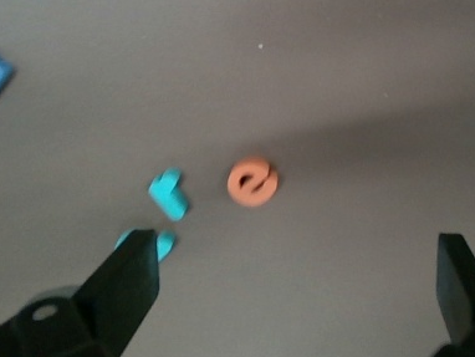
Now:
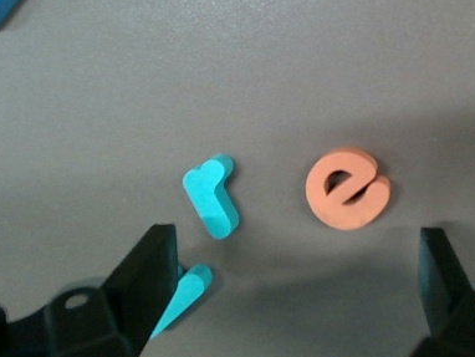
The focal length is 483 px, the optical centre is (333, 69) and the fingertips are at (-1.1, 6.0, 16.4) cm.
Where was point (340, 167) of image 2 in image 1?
[247, 173]
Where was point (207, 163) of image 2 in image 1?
[163, 176]
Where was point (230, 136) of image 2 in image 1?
[176, 154]
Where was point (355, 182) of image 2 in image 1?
[256, 180]
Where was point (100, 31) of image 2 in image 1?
[72, 98]
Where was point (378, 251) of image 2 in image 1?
[273, 214]
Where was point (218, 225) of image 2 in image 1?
[174, 213]
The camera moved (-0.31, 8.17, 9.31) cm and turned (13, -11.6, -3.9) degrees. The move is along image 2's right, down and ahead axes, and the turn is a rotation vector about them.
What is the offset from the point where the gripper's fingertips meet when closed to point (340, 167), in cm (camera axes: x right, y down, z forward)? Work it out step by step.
Match in image 1: (247, 173)
Lens distortion: small
Corrected for the turn = (247, 173) rotated by (-13, 11.6, 3.9) degrees = (332, 290)
Shift in y = 290 - 167 = 123 px
Pixels from centre = 290 - 69 = 221 px
Depth = (focal length * move down - pixels from centre * move ahead) / shift = (483 * 8.17 - 221 * 9.31) / 123 = (3946.11 - 2057.51) / 123 = 1888.6 / 123 = 15.4 cm
Right of the camera = (x - centre x) * depth / focal length = (340 - 333) * 15.4 / 483 = 0.2 cm
Down from the camera = (y - centre y) * depth / focal length = (167 - 69) * 15.4 / 483 = 3.1 cm
From the fingertips = (right, down, depth) - fingertips = (0.2, 3.1, 15.4) - (-1.1, 6.0, 16.4) = (1.3, -2.9, -1.0) cm
If I closed now, would that point be between the fingertips? no
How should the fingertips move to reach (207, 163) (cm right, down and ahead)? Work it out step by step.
Match in image 1: (163, 176)
Lens distortion: small
Corrected for the turn = (163, 176) rotated by (-13, 11.6, 3.9) degrees = (248, 281)
Shift in y = 281 - 163 = 118 px
Pixels from centre = 281 - 69 = 212 px
Depth = (focal length * move down - pixels from centre * move ahead) / shift = (483 * 8.17 - 212 * 9.31) / 118 = (3946.11 - 1973.72) / 118 = 1972.39 / 118 = 16.7 cm
Right of the camera = (x - centre x) * depth / focal length = (207 - 333) * 16.7 / 483 = -4.4 cm
Down from the camera = (y - centre y) * depth / focal length = (163 - 69) * 16.7 / 483 = 3.3 cm
From the fingertips = (right, down, depth) - fingertips = (-4.4, 3.3, 16.7) - (-1.1, 6.0, 16.4) = (-3.3, -2.7, 0.3) cm
If I closed now, would that point be between the fingertips? no
